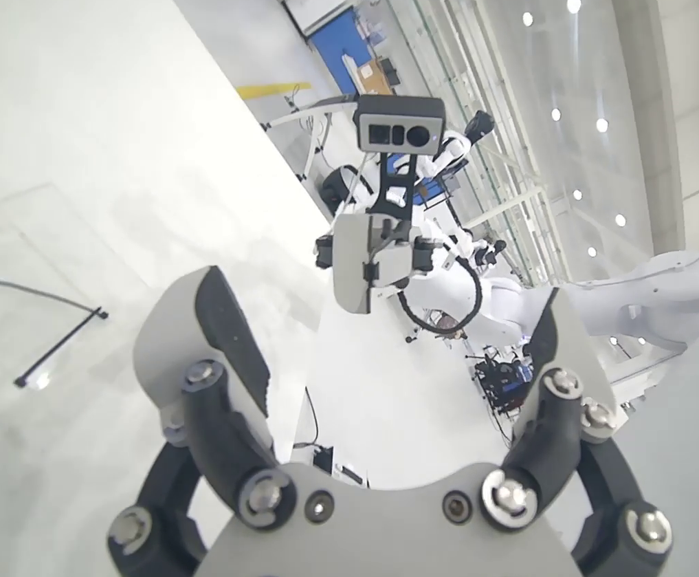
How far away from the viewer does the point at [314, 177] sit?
8.9 ft

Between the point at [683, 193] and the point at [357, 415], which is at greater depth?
the point at [683, 193]

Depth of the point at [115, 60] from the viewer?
1.2 ft

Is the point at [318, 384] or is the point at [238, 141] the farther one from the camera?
the point at [318, 384]

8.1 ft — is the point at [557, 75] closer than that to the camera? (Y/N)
N

